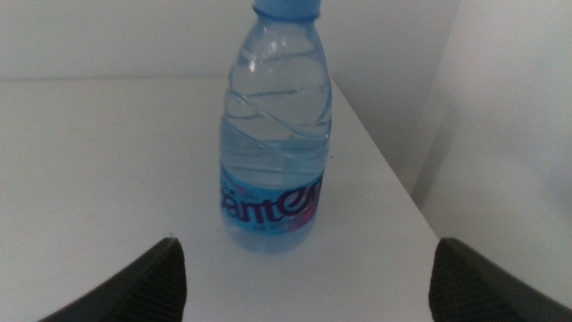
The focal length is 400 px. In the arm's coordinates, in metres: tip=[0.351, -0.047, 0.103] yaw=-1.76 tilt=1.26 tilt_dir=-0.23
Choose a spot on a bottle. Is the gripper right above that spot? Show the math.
Bottle: pixel (261, 214)
Where the gripper would land: below the picture
Error right in the picture ~ -0.013 m
Error up in the picture ~ 0.087 m
Picture right, in the arm's axes = (cos(yaw), sin(yaw)) = (cos(-1.76), sin(-1.76)) = (-0.188, -0.982)
Picture up, in the arm's axes = (-sin(yaw), cos(yaw)) = (0.982, -0.188)
Move = error right * picture right + error up * picture up = -0.013 * (-0.188, -0.982) + 0.087 * (0.982, -0.188) = (0.088, -0.004) m
Goal = tip + move = (0.351, -0.047) + (0.088, -0.004) = (0.439, -0.051) m
Length of the move = sqrt(0.088**2 + (-0.004)**2) = 0.088 m
Lined up (within 0.02 m)? 0.088 >= 0.02, so no
